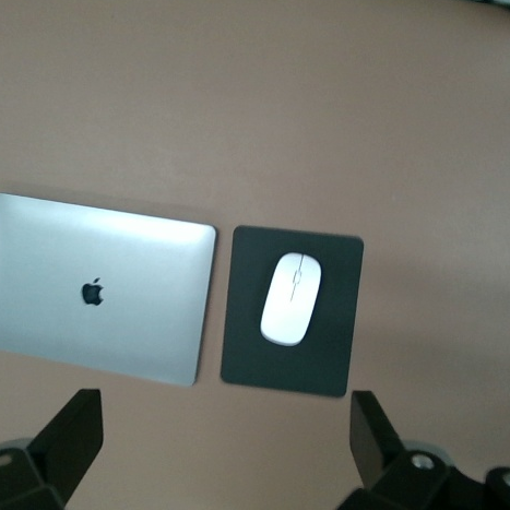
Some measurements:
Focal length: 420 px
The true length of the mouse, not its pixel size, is 12 centimeters.
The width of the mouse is 6 centimeters.
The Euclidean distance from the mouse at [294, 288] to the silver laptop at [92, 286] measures 27 centimeters.
